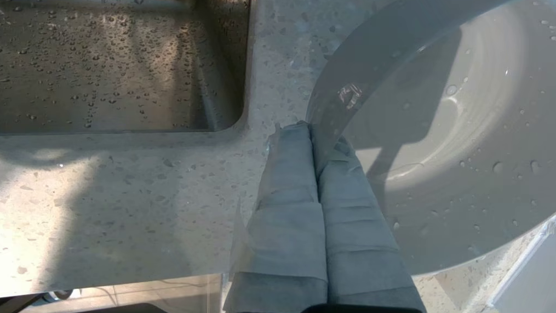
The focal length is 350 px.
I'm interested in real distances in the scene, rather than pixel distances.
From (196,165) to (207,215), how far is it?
3.7 cm

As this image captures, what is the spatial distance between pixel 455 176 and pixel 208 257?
158 mm

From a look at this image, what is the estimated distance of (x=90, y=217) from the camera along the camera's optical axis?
193 mm

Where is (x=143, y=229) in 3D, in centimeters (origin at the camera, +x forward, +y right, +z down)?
(20.7, -8.0, 4.4)

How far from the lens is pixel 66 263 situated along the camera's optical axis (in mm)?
203

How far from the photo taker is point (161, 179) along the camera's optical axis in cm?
19.3

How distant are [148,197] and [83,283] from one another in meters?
0.074

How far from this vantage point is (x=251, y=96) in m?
0.180

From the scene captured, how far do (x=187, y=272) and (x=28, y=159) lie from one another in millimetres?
117

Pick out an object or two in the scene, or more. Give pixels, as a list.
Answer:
- bowl (477, 121)

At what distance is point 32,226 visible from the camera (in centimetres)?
18.7

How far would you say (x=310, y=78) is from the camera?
181 mm

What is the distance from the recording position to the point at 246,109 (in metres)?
0.183

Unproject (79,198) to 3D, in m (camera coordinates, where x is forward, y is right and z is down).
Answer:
(0.186, -0.106, 0.022)

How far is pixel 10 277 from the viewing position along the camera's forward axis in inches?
7.85
